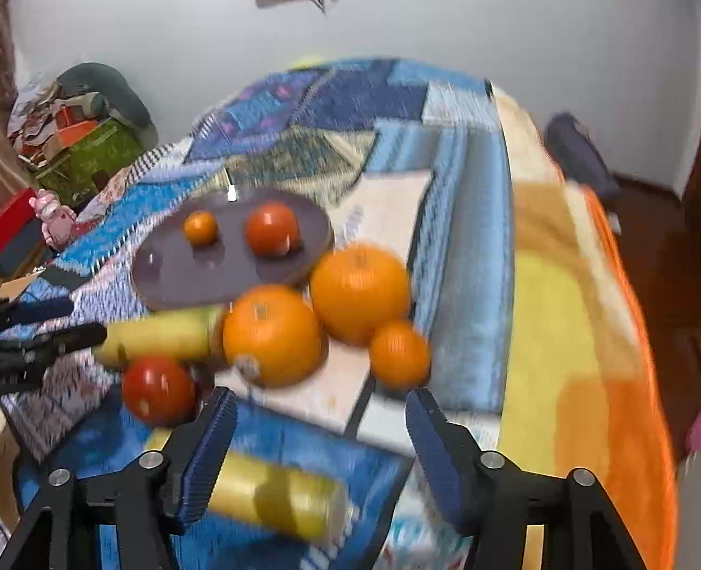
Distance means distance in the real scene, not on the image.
straight-line distance point column 320, row 60 to point column 228, row 279	51.3 inches
point column 390, row 40 depth	42.6 inches
spatial distance point column 471, row 469 to point column 211, row 261	11.0 inches
point column 581, row 307 distance from lens	7.9 inches
sensor-to-point column 211, row 261 distance	11.4 inches
point column 228, row 279 range from camera	10.6 inches
